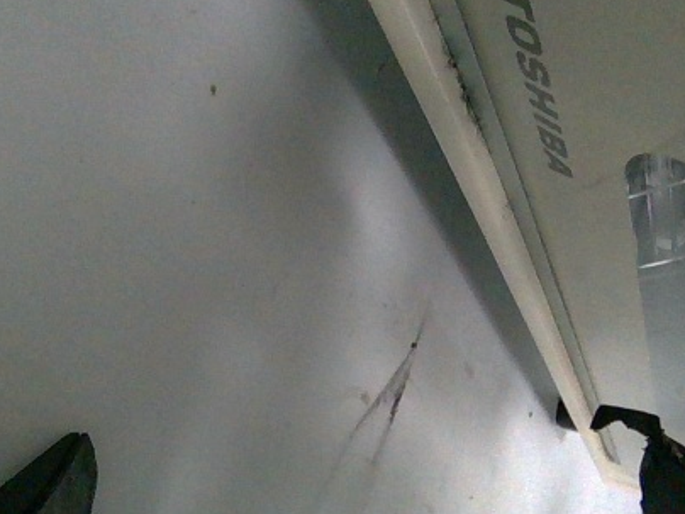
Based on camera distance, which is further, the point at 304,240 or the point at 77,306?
the point at 304,240

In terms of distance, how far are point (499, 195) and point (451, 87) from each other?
0.034 metres

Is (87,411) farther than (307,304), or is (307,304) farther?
(307,304)

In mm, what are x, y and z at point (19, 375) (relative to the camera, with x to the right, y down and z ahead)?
(-43, 16, 86)

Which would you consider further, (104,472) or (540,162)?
(540,162)

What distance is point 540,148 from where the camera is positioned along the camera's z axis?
12.7 centimetres

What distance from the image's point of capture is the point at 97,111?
93 mm

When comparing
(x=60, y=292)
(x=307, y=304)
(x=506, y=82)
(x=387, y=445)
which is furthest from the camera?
(x=387, y=445)

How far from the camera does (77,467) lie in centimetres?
9.0

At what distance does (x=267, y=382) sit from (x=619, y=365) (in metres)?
0.129

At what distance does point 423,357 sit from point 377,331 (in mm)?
31

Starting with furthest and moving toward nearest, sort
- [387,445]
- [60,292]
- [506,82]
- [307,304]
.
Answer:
1. [387,445]
2. [307,304]
3. [506,82]
4. [60,292]

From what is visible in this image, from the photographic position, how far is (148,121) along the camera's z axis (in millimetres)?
101

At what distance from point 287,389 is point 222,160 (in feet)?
0.167

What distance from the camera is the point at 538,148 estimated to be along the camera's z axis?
0.127 metres

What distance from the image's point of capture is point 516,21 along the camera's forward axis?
10.0 cm

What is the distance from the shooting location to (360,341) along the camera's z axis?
16.4 centimetres

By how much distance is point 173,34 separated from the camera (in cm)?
10.3

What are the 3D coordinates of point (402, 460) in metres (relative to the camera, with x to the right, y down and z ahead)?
(0.017, 0.058, 0.193)

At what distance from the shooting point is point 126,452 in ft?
0.338

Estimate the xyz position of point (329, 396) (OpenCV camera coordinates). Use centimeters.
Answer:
(-0.3, 3.2, 15.4)

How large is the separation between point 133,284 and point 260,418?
4.5 centimetres
